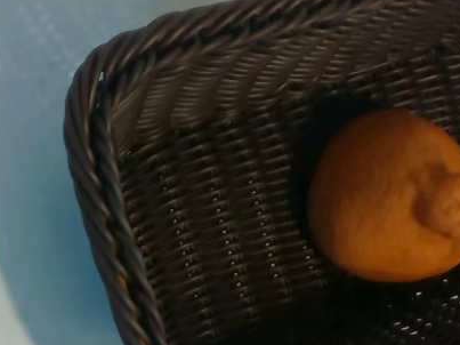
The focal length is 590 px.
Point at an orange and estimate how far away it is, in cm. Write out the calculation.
Pixel: (395, 200)
Edges: (332, 139), (457, 264)
Apparent size = √((457 − 332)² + (264 − 139)²) = 177 px
Real size ≈ 9.4 cm
Depth = focal length × real size / apparent size = 590 × 9.4 / 177 = 31.3 cm
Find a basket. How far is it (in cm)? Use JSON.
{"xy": [116, 234], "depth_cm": 22.8}
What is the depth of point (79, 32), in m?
0.31
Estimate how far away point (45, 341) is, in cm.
32.6
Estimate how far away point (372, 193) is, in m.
0.31
